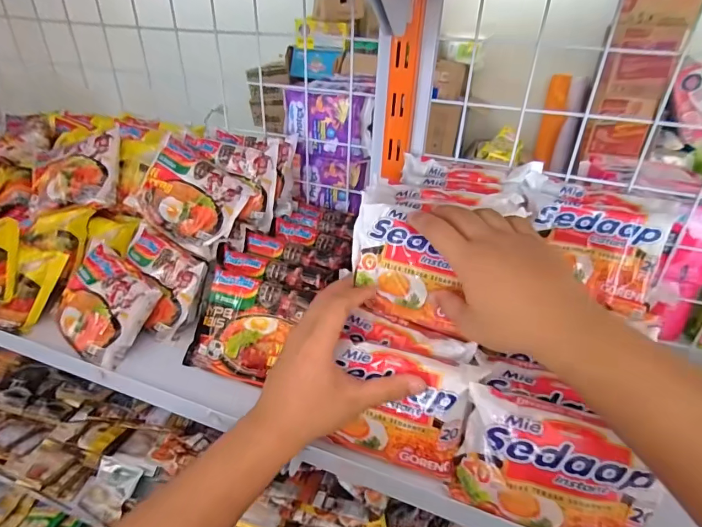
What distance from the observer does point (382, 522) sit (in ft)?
2.04

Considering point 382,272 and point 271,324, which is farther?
point 271,324

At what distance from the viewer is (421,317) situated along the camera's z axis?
0.38 metres

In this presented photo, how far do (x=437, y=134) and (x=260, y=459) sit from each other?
190.1 cm

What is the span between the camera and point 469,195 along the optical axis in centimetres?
41.4

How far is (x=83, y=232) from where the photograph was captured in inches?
21.23

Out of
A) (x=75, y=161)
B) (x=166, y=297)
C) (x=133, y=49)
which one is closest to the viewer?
(x=166, y=297)

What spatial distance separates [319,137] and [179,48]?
22.7 centimetres

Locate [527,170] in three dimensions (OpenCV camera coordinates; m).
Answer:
(0.192, -0.101, 0.458)

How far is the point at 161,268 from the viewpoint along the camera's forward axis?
1.621 feet

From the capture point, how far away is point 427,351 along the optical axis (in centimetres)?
35.9

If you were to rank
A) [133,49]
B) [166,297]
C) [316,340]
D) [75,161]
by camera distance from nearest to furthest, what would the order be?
[316,340] < [166,297] < [75,161] < [133,49]

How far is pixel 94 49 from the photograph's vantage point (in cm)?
63.0

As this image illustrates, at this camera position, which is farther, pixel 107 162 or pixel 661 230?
pixel 107 162

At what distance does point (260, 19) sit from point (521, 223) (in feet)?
1.31

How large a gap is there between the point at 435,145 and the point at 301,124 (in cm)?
158.1

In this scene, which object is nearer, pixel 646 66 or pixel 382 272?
pixel 382 272

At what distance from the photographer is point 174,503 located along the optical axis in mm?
285

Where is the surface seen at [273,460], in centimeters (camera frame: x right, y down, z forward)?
(-5.8, 14.6, 31.3)

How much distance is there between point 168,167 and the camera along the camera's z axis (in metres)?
0.53

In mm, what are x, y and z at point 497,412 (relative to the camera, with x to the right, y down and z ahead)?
(105, 107, 304)

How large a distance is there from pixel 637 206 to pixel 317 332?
1.154ft

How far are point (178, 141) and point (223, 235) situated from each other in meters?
0.14
